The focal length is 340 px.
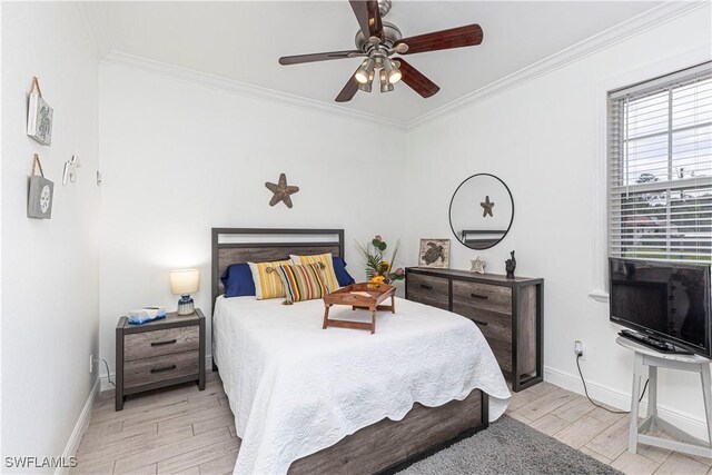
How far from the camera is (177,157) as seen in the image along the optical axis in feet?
10.5

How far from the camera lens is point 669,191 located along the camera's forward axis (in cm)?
237

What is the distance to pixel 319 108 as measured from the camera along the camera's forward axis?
157 inches

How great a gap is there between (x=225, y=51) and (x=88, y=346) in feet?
8.36

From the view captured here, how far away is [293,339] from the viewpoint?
1833 mm

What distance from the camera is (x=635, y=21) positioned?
2391 millimetres

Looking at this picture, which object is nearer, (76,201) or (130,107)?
(76,201)

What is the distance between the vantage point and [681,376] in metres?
2.23

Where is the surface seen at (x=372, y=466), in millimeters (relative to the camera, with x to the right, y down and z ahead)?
(86, 1215, 1787)

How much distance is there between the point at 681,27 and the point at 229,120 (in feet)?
12.1

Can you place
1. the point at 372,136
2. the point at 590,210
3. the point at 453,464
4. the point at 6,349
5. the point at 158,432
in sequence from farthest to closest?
the point at 372,136, the point at 590,210, the point at 158,432, the point at 453,464, the point at 6,349

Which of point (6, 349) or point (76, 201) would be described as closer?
point (6, 349)

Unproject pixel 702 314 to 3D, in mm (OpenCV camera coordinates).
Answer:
(1834, 406, 1783)

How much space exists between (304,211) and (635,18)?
3.24m

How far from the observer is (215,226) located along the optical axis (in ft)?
11.1

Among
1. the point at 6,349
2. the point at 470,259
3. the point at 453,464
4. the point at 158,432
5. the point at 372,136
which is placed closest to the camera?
the point at 6,349

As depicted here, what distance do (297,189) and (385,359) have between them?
8.13 ft

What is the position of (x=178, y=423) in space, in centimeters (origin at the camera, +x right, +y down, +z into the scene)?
(-124, 130, 235)

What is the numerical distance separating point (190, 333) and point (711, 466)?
3540 mm

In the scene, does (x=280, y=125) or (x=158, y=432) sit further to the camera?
(x=280, y=125)

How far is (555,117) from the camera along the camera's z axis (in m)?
2.96

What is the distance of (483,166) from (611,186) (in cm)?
122

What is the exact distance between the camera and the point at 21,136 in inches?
51.4
